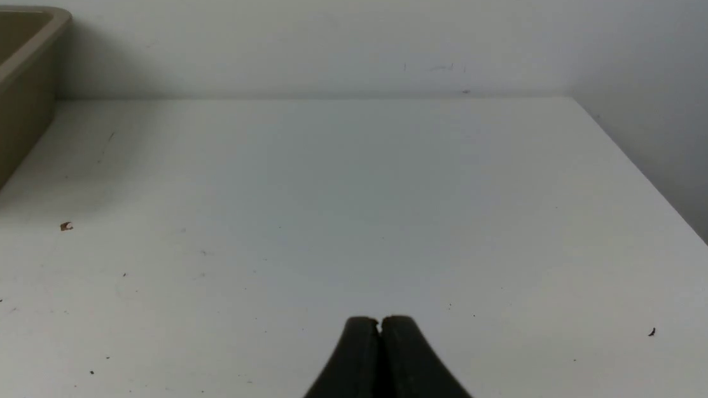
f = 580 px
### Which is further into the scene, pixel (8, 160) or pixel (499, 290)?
Pixel (8, 160).

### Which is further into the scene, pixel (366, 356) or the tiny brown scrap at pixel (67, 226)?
The tiny brown scrap at pixel (67, 226).

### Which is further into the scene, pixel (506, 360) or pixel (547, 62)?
Pixel (547, 62).

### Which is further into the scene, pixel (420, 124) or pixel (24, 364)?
Pixel (420, 124).

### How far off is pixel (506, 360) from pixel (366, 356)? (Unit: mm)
247 millimetres.

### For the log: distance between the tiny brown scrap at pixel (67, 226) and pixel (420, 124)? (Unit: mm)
312 millimetres.

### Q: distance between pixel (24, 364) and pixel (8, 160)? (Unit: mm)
198 millimetres.

